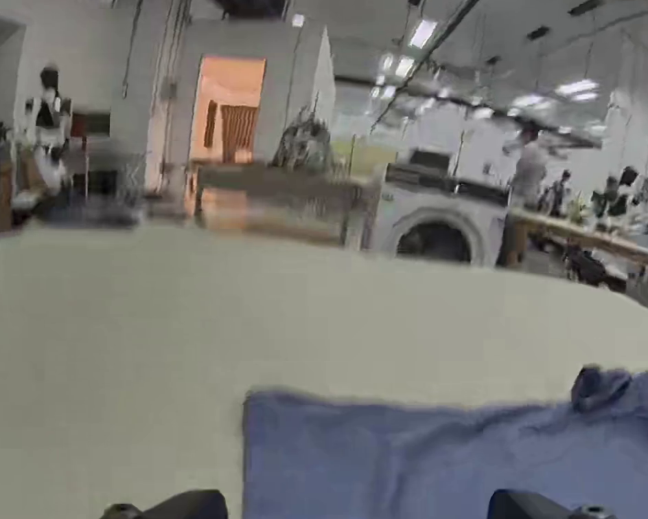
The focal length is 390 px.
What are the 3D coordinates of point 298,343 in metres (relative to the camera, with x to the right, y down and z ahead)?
(-0.036, 0.115, 0.531)

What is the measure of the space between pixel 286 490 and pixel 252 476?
3.3 centimetres

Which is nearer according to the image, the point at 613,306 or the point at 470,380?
the point at 470,380

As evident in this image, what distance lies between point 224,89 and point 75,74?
2.52m

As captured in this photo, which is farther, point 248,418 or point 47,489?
point 248,418

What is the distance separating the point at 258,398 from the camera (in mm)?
393

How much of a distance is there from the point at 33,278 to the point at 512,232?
1.82 meters

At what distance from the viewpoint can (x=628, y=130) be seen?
5.17 m

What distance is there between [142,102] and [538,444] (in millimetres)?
6544

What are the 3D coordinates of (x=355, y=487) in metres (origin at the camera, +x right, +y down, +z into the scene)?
(0.025, 0.194, 0.294)

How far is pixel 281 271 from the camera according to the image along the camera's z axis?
2.783 ft

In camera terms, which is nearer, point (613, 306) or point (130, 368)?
point (130, 368)

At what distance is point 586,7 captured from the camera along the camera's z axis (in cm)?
568.3

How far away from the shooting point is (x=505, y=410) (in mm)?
426

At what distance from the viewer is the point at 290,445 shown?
0.34 metres

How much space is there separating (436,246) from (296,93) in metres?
5.33

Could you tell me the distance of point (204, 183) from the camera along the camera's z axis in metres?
1.82

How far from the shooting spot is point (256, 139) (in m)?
6.43

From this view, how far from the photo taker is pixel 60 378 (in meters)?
0.37

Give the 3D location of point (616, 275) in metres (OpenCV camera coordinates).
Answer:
(3.361, 0.075, 3.696)

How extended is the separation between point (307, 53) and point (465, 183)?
216.45 inches

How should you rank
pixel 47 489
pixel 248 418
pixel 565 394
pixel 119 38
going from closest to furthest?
1. pixel 47 489
2. pixel 248 418
3. pixel 565 394
4. pixel 119 38

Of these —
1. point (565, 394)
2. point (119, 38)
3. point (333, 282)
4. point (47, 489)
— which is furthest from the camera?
point (119, 38)
